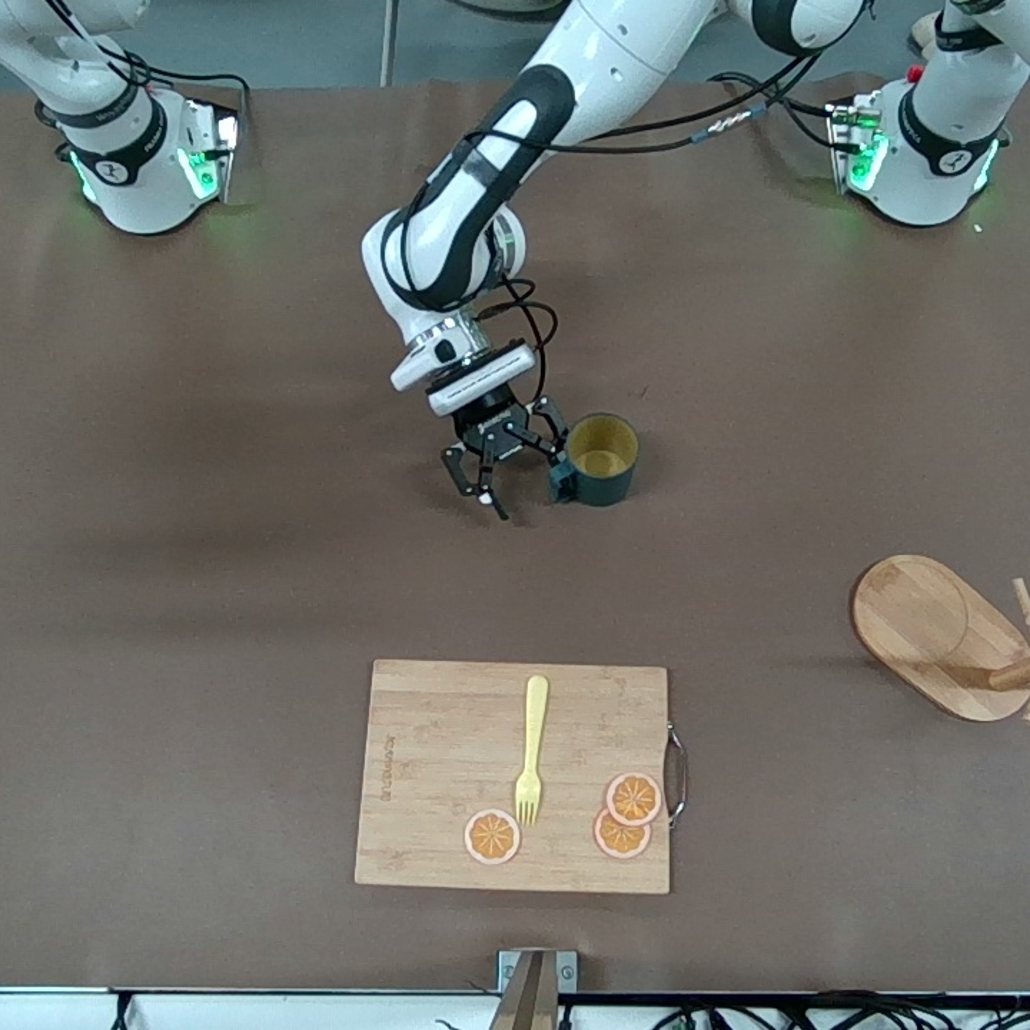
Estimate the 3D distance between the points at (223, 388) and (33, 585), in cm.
32.8
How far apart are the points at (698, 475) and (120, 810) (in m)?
0.760
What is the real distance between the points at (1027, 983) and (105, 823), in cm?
97.5
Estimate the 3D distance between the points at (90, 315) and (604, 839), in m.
0.929
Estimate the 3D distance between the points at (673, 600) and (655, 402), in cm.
25.7
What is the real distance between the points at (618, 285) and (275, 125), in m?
0.558
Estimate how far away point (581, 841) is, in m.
0.989
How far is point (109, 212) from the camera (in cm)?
126.3
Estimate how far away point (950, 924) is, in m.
0.972
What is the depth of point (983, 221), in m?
1.270
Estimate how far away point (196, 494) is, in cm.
116.1
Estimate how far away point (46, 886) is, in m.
0.998
